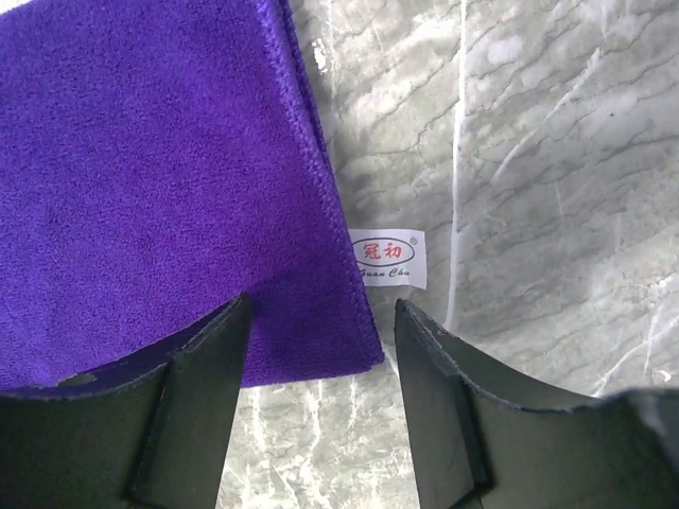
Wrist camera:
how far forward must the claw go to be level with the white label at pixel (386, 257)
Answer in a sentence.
Counting only the direction the gripper points, the white label at pixel (386, 257) is ahead of the jaw tips by 1.7 centimetres.
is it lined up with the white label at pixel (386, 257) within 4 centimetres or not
yes
